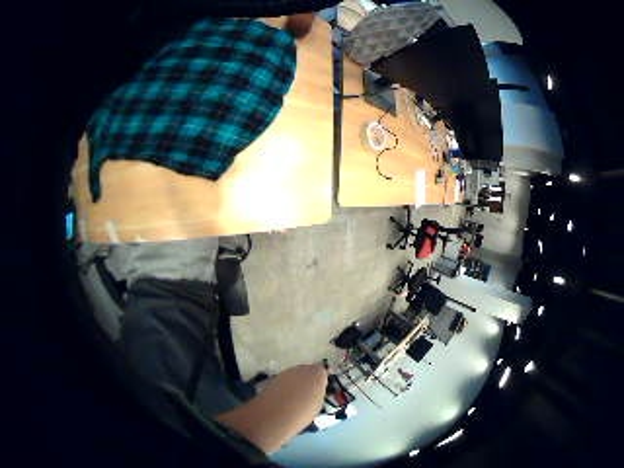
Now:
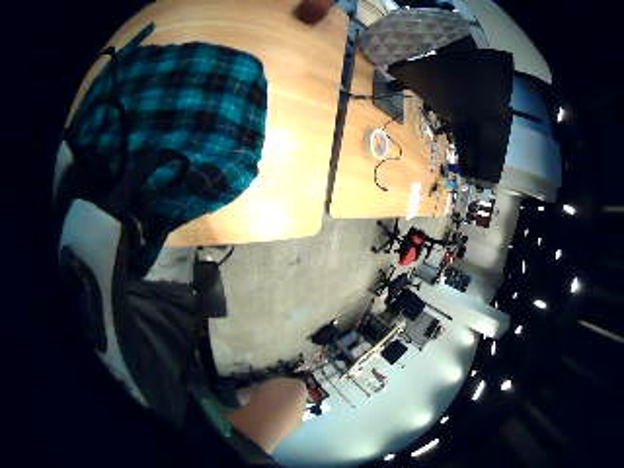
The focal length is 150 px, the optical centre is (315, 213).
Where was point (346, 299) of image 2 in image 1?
[366, 299]
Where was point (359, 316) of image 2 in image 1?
[382, 317]
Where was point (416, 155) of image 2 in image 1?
[415, 143]
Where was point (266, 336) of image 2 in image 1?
[288, 342]
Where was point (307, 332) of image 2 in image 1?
[330, 336]
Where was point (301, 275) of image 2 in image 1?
[319, 278]
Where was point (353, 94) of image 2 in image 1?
[346, 95]
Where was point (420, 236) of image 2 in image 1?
[433, 227]
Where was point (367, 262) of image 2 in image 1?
[384, 260]
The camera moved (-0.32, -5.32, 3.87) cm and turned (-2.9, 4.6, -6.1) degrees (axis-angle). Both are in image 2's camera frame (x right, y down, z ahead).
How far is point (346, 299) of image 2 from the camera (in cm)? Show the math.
In image 1: (366, 299)
Lens distortion: too large to triangulate
Depth by eye ≈ 212.8 cm
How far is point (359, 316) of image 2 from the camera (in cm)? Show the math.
In image 1: (382, 317)
Lens distortion: too large to triangulate
Depth by eye ≈ 263.5 cm
